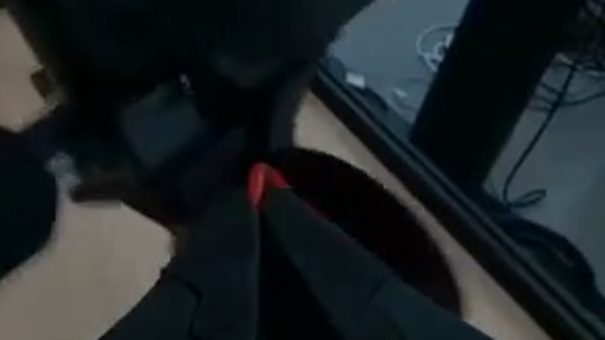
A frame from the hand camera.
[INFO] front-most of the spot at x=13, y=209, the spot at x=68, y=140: The spot at x=13, y=209.
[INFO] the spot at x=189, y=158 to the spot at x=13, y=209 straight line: 1.9 inches.
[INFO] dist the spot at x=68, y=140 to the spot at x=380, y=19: 93.0 inches.
